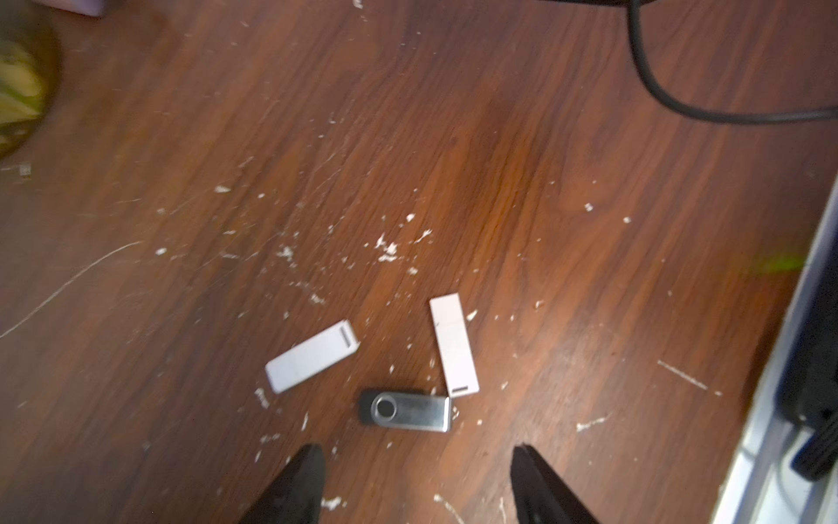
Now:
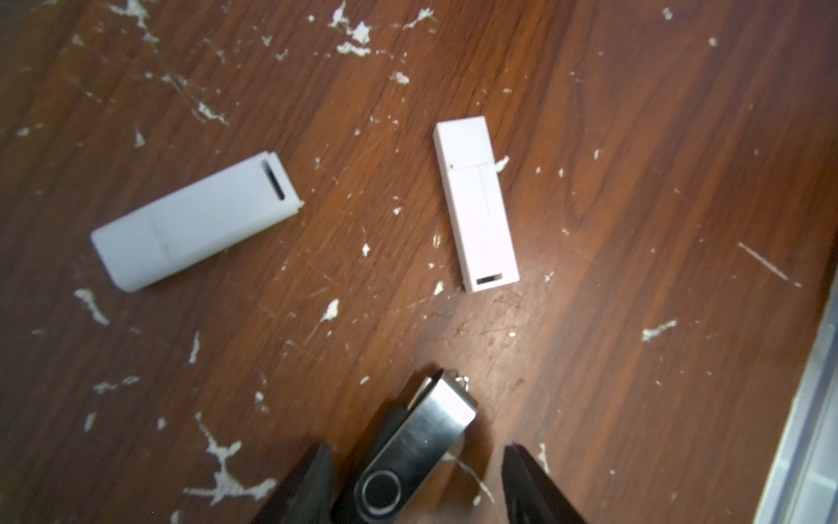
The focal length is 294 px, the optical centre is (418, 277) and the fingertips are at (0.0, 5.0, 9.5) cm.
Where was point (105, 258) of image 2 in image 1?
[270, 376]
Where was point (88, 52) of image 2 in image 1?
[268, 275]
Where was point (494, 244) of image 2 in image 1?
[463, 368]
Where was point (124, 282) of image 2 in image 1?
[276, 388]
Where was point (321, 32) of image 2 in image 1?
[371, 251]
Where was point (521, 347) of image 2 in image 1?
[486, 431]
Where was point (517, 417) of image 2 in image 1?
[483, 476]
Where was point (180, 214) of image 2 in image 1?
[302, 355]
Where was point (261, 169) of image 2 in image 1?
[339, 331]
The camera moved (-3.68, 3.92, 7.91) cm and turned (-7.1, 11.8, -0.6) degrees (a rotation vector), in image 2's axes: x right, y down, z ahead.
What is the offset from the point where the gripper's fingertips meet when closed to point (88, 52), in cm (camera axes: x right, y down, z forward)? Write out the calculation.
In image 1: (268, 275)
Lens distortion: small
Without the rotation = (268, 275) rotated by (7.1, -11.8, 0.6) degrees = (179, 233)
Disparity in y = 233 − 52 = 181 px
Pixels from centre = 233 − 277 = -44 px
Depth = (focal length × move down − pixels from centre × move ahead) / disparity = (294 × 3.92 − (-44) × 7.91) / 181 = (1152.48 − (-348.04)) / 181 = 1500.52 / 181 = 8.3 cm
Right of the camera ≈ -9.3 cm
Down from the camera ≈ -6.0 cm
From the fingertips = (right, down, depth) − fingertips = (-9.3, -6.0, 8.3) − (0.0, 5.0, 9.5) = (-9.3, -11.0, -1.2) cm
Is that point where the fingertips would close? no
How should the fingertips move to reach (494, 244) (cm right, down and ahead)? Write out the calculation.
In image 1: (463, 368)
Lens distortion: small
Without the rotation = (463, 368) rotated by (7.1, -11.8, 0.6) degrees = (401, 329)
Disparity in x = 401 − 494 = -93 px
Pixels from centre = 401 − 418 = -17 px
Depth = (focal length × move right − pixels from centre × move ahead) / disparity = (294 × (-3.68) − (-17) × 7.91) / (-93) = (-1081.92 − (-134.47)) / (-93) = -947.45 / (-93) = 10.2 cm
Right of the camera = (x − centre x) × depth / focal length = (494 − 418) × 10.2 / 294 = 2.6 cm
Down from the camera = (y − centre y) × depth / focal length = (244 − 277) × 10.2 / 294 = -1.1 cm
From the fingertips = (right, down, depth) − fingertips = (2.6, -1.1, 10.2) − (0.0, 5.0, 9.5) = (2.6, -6.1, 0.7) cm
Is that point where the fingertips would close? no
